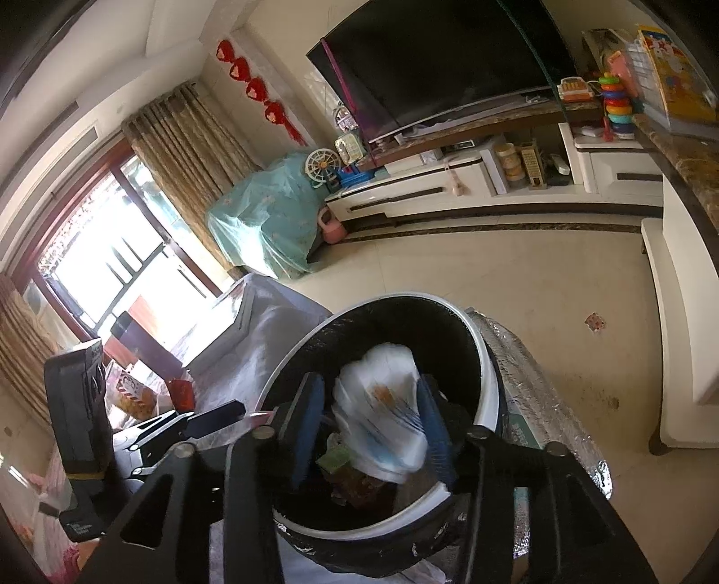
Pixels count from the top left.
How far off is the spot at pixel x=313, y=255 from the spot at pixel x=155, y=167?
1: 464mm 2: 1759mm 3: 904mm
2

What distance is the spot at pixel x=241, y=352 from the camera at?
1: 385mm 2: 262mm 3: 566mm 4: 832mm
1

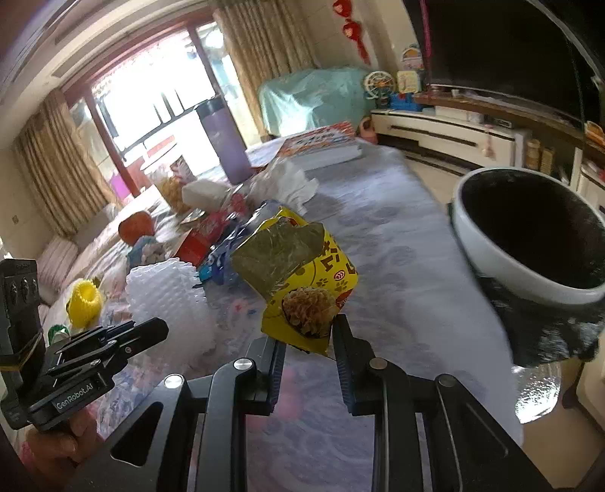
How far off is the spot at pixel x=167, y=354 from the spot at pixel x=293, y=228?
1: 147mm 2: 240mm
1

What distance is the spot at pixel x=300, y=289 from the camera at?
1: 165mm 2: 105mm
2

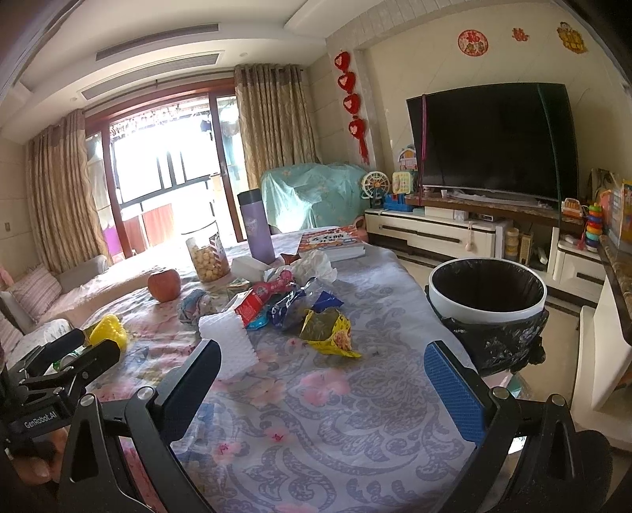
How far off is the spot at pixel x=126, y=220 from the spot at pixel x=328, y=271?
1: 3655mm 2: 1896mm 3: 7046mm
1

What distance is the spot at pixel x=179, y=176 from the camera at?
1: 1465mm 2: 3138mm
2

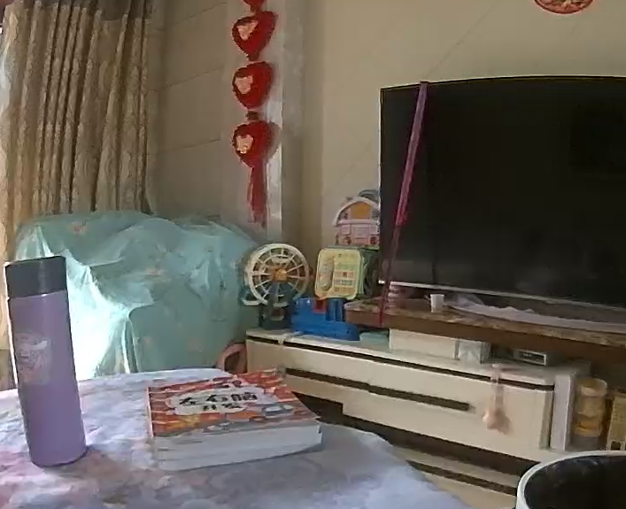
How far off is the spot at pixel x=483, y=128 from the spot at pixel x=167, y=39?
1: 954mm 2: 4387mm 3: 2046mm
3

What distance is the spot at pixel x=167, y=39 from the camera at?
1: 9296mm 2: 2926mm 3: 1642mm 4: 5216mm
2

